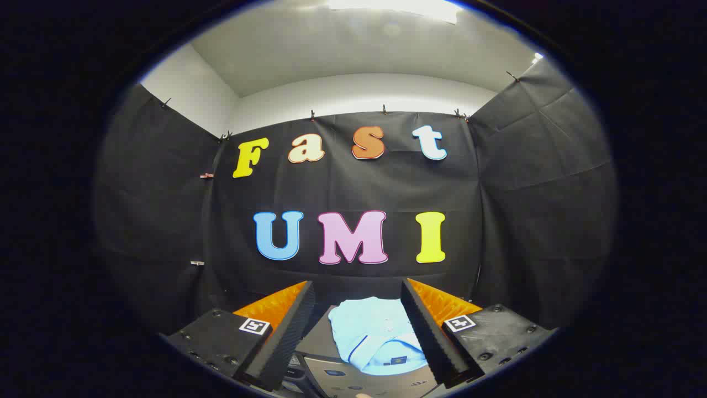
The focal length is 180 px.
Could you estimate how far the folded light-blue shirt near (375,337) is from the camera? Round it. Say it as you would aloud. Thirty-one centimetres
How much larger is the depth of point (265,168) than that of point (470,286)? Round it. Say it as you would aloud. Twenty-six centimetres
How far does point (219,169) lie from the point of view of this shot? Round it. Say it as you would aloud. One hundred eight centimetres
How far away from the viewer does point (221,146) sit? Round it. Say it as you would aloud. One hundred fourteen centimetres
In terms of distance from the camera, does point (294,97) exceed point (404,156)? True or false? True
